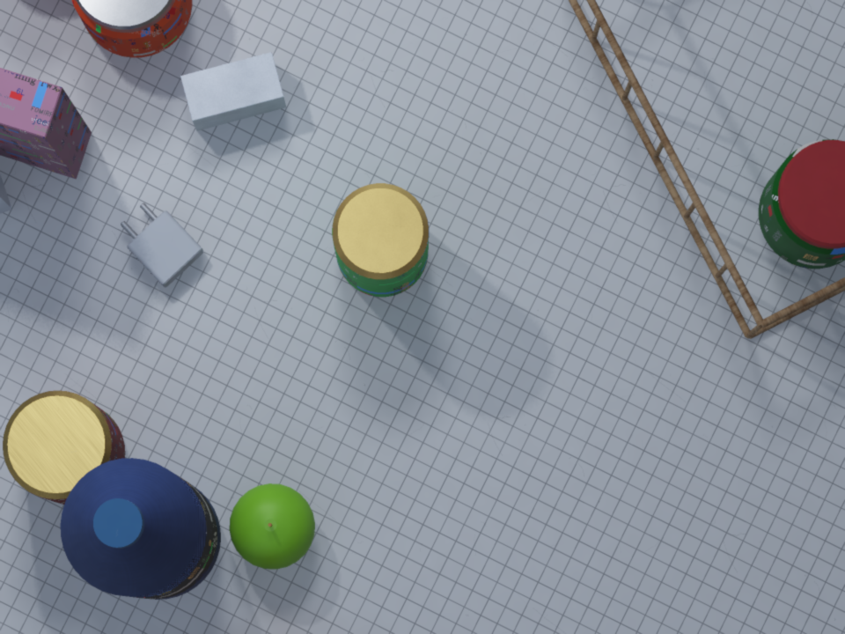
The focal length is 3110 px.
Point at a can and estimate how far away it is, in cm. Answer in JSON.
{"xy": [381, 239], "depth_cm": 210.7}
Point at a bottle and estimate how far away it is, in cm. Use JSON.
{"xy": [139, 530], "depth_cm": 189.8}
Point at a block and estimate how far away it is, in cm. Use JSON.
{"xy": [233, 92], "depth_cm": 219.4}
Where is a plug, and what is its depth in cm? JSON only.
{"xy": [163, 246], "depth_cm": 220.8}
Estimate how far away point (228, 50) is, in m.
2.243
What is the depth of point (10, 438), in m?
2.105
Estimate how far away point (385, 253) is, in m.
2.106
